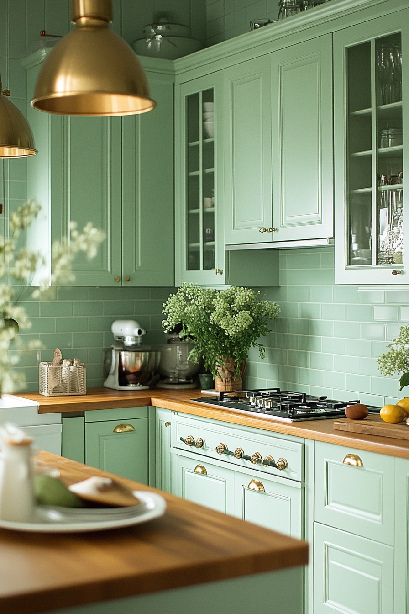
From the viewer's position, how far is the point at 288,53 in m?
3.48

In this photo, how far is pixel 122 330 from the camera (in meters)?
4.25

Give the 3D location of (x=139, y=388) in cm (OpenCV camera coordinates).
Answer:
(-37, 46, 418)

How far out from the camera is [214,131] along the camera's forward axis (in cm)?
398

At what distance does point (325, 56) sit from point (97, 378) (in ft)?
7.38

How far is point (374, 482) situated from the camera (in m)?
2.62

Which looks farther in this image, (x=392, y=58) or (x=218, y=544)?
(x=392, y=58)

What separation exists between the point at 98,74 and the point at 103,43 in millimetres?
80

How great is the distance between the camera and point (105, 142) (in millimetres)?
4109

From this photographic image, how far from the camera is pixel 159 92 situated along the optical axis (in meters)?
4.26

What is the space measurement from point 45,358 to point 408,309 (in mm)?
2090

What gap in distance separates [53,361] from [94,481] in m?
2.73

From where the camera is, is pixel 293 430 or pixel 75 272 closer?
pixel 293 430

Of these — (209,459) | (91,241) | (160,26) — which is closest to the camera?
(91,241)

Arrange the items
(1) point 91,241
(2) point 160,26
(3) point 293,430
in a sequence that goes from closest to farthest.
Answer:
1. (1) point 91,241
2. (3) point 293,430
3. (2) point 160,26

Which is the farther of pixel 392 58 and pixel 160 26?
pixel 160 26

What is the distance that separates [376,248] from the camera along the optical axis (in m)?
3.02

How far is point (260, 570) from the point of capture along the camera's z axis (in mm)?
1311

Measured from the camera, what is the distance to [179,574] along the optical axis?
1218mm

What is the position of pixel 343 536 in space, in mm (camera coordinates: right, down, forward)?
(517, 855, 2766)

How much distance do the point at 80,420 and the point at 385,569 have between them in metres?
1.73

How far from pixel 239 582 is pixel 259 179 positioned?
103 inches

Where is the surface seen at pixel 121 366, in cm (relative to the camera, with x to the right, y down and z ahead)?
(-47, 33, 418)
